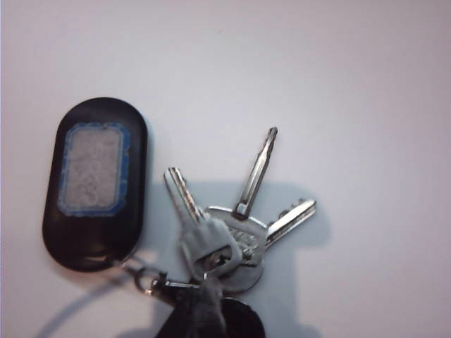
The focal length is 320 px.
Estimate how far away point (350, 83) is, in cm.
15.6
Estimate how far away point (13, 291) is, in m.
0.12
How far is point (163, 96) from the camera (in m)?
0.15
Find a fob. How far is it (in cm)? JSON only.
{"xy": [94, 204], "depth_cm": 11.5}
